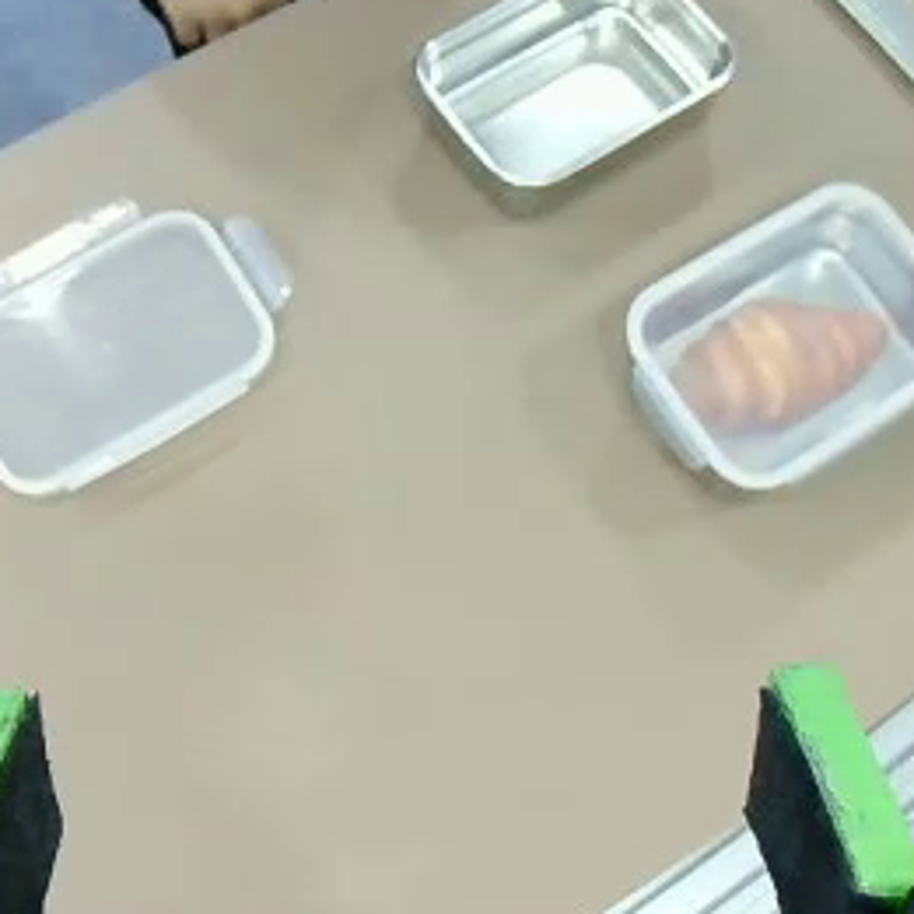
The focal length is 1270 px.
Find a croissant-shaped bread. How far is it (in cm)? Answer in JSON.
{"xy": [775, 358], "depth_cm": 74.1}
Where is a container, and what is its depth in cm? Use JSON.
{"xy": [838, 250], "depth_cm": 75.8}
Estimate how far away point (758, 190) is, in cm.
79.7
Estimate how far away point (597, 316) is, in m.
0.761
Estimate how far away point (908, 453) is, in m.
0.724
